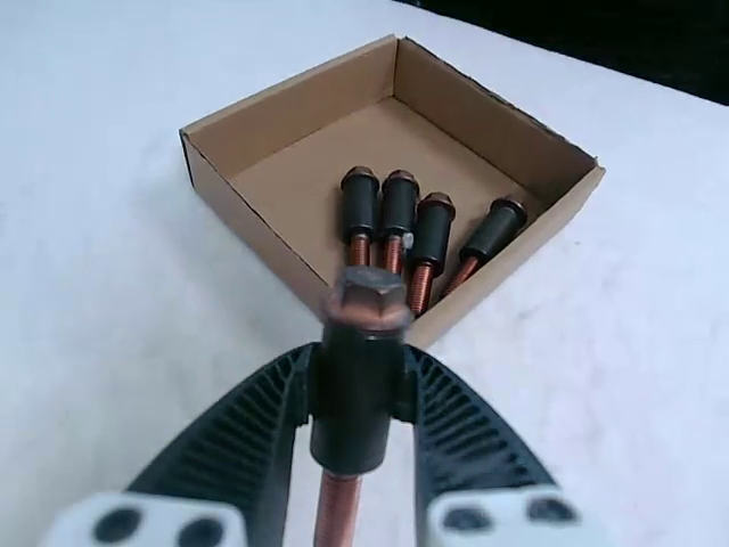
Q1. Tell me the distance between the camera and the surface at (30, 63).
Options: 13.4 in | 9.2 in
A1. 13.4 in

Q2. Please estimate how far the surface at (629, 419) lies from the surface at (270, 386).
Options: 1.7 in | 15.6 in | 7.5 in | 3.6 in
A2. 7.5 in

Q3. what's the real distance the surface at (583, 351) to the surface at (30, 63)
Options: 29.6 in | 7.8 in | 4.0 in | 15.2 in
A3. 15.2 in

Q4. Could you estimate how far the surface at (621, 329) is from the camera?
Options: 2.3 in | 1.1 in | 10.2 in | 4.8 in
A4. 10.2 in

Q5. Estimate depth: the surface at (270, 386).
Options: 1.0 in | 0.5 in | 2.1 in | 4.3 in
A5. 4.3 in

